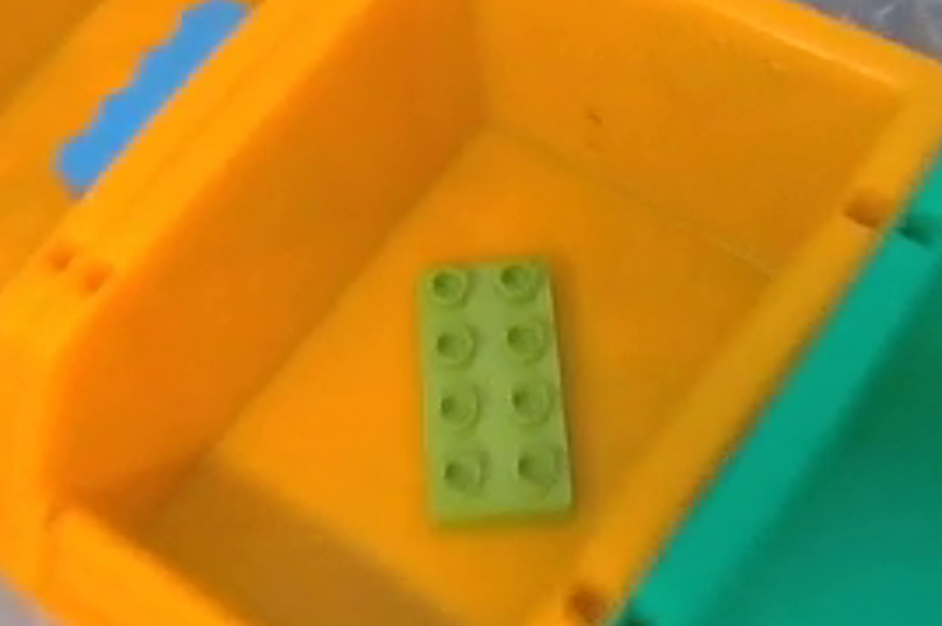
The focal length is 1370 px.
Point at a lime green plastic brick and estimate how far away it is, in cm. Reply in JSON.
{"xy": [495, 393], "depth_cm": 31.2}
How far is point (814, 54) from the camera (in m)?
0.256
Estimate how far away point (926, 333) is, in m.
0.288
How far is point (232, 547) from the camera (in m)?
0.320
